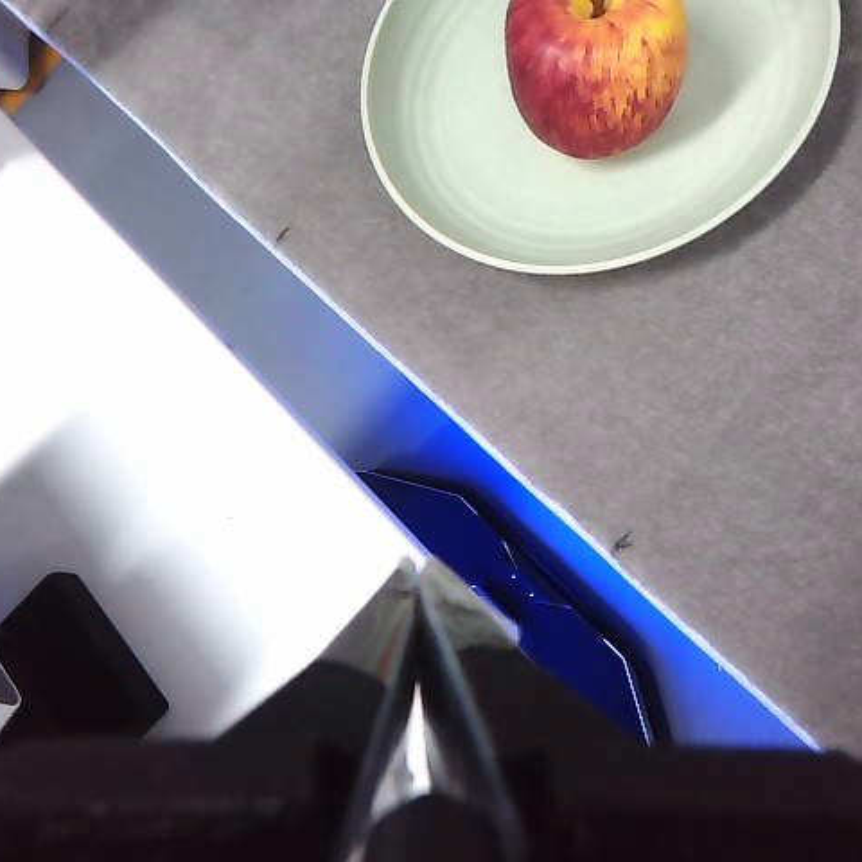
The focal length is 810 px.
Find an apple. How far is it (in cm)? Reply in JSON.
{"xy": [595, 72], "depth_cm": 29.5}
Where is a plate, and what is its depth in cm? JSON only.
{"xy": [458, 164], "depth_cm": 37.7}
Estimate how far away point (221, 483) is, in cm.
37.1
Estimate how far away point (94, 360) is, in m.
0.409
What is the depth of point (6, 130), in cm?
47.2
